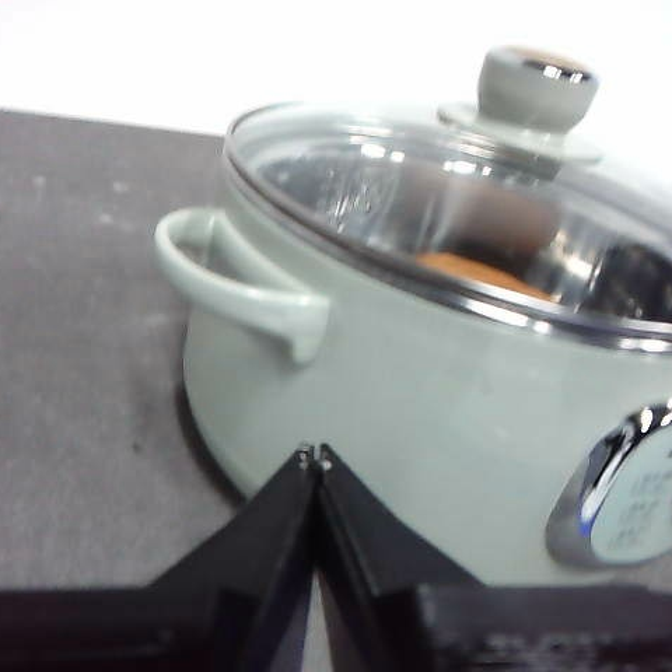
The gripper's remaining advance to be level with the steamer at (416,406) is 6.5 cm.
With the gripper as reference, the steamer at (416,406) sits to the right.
